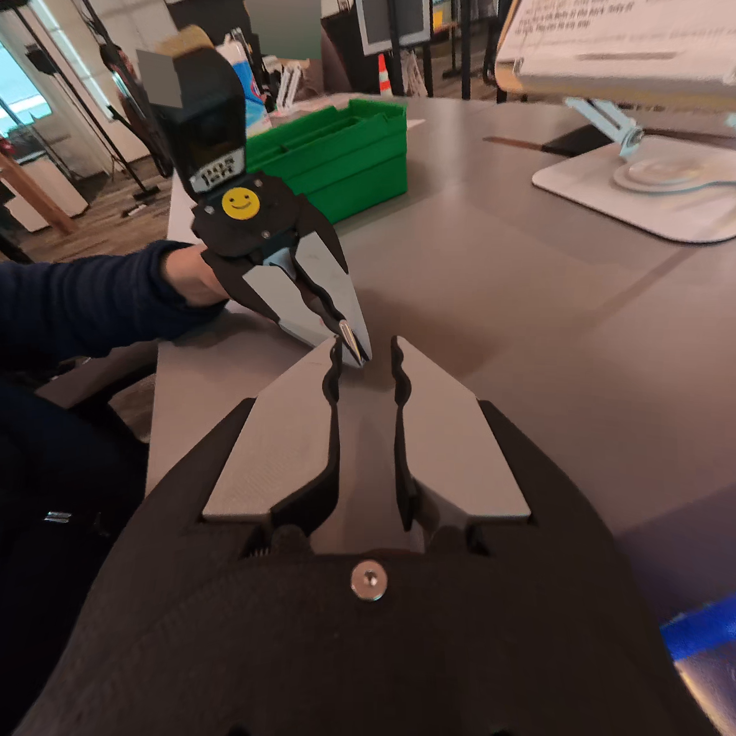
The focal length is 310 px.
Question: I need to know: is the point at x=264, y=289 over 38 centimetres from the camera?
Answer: no

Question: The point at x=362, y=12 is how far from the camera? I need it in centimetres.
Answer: approx. 103.8 centimetres

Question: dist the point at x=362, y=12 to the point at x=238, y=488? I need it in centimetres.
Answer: approx. 156.1 centimetres

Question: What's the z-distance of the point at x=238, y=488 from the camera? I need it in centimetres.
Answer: approx. 6.8 centimetres

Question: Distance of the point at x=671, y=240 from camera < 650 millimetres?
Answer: yes

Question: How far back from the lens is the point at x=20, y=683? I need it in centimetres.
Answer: approx. 19.8 centimetres

